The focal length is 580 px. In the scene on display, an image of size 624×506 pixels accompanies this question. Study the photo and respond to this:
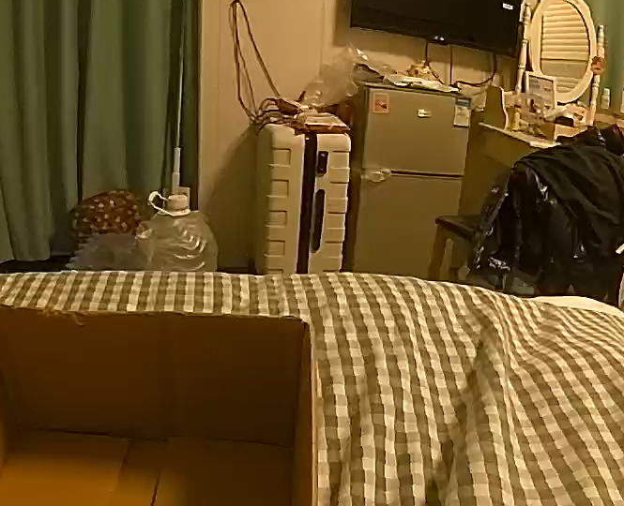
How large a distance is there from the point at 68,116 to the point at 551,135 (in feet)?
6.238

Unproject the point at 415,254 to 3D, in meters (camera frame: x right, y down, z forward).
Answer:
(0.378, -0.002, 2.110)

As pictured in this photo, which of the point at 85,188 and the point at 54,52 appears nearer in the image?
the point at 54,52

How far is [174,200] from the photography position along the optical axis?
5.643ft

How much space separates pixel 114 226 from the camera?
215.5cm

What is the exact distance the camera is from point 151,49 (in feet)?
7.005

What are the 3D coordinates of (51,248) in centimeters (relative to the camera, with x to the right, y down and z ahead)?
(-108.3, -4.6, 226.0)

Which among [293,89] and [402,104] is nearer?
[402,104]

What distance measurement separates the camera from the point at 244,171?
2290mm

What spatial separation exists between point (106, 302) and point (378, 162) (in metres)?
1.542

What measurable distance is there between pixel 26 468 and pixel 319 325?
267 millimetres

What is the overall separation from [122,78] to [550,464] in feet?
7.321

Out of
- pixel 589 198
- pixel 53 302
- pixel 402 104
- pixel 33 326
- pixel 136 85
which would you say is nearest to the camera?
pixel 33 326

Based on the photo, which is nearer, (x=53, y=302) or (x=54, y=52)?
(x=53, y=302)

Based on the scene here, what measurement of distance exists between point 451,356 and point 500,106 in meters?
1.967

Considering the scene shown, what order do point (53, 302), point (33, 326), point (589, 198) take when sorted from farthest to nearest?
1. point (589, 198)
2. point (53, 302)
3. point (33, 326)

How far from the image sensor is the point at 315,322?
1.643 feet

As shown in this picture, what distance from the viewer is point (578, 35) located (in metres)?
2.257

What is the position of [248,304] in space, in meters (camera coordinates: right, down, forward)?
(-0.061, 0.049, 0.554)

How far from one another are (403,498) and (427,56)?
85.98 inches

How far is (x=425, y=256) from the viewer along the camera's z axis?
213.1 cm

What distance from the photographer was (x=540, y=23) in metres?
2.231

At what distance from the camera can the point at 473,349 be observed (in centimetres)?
49.1
